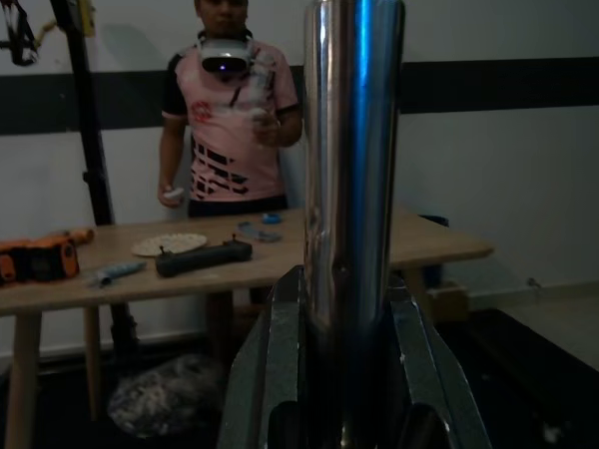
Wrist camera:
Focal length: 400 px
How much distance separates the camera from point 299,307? Roughly 7.9cm.
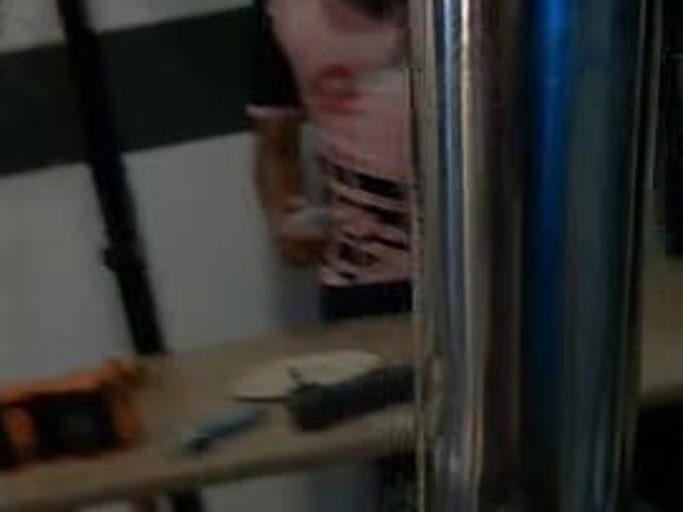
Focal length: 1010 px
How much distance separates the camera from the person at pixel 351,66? Roughly 141.4cm.
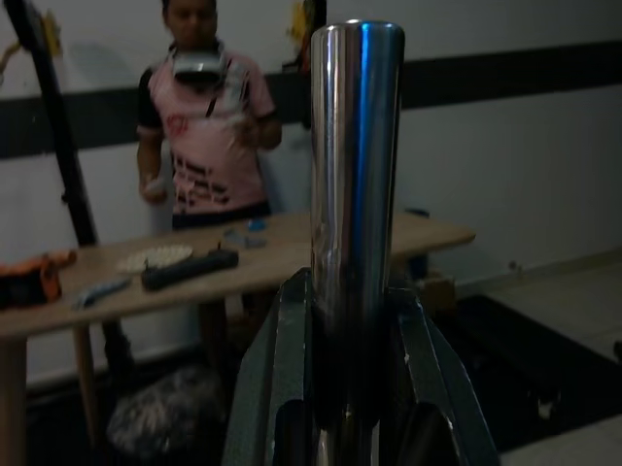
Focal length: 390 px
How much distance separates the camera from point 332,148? Roughly 7.2cm.
